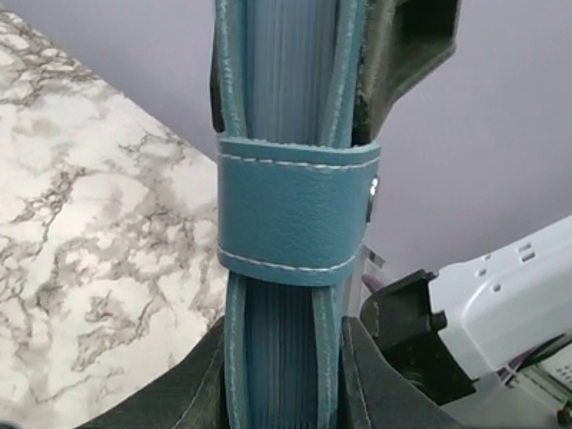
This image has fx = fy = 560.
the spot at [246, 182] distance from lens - 9 centimeters
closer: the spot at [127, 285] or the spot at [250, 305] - The spot at [250, 305]
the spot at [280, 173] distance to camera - 9 centimeters
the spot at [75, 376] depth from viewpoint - 34 centimeters
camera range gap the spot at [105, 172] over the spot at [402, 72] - 35 centimeters
